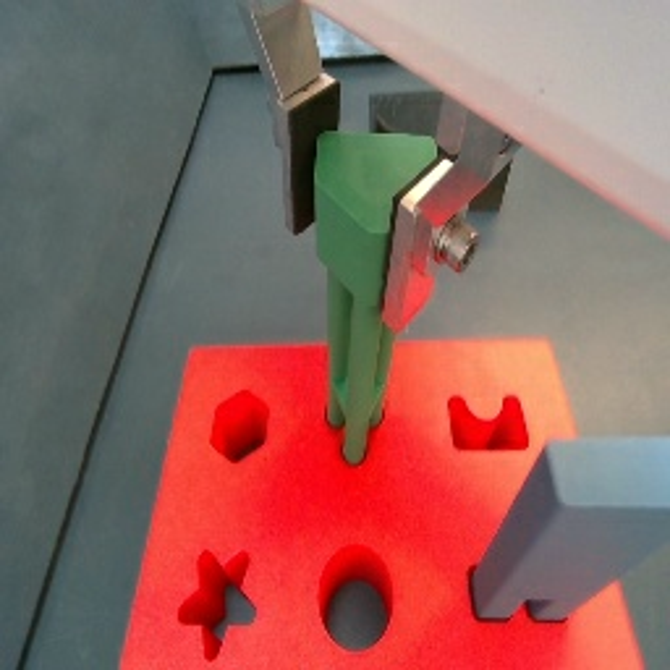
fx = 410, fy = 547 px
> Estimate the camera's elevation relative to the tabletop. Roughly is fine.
approx. 259 mm
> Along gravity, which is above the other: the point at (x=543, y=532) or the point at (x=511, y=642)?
the point at (x=543, y=532)
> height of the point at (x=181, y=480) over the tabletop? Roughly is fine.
approx. 49 mm
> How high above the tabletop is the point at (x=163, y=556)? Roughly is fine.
approx. 49 mm
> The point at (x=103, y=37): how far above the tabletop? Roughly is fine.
approx. 90 mm
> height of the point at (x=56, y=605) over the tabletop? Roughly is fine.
approx. 0 mm
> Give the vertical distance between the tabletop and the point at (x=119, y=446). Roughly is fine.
approx. 0 mm
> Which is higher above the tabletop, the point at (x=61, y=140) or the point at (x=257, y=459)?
the point at (x=61, y=140)
